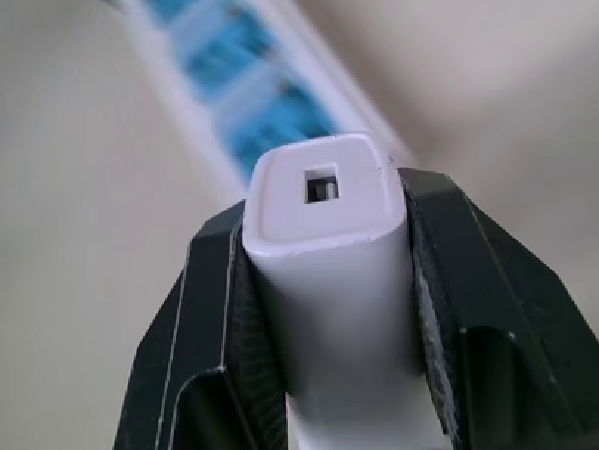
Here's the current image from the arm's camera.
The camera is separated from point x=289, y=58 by 17.9 cm.
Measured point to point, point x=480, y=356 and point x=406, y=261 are 1.7 cm apart.
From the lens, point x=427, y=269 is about 7.2 cm away.
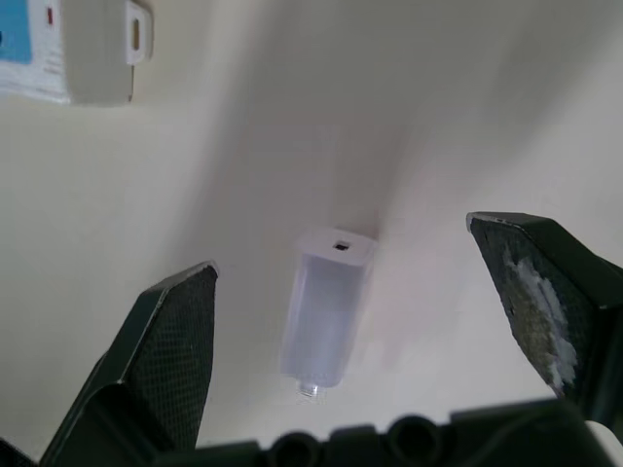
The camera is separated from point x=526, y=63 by 12.0 cm.
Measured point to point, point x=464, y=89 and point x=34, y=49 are 15.2 cm apart.
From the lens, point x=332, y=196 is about 14.9 cm away.
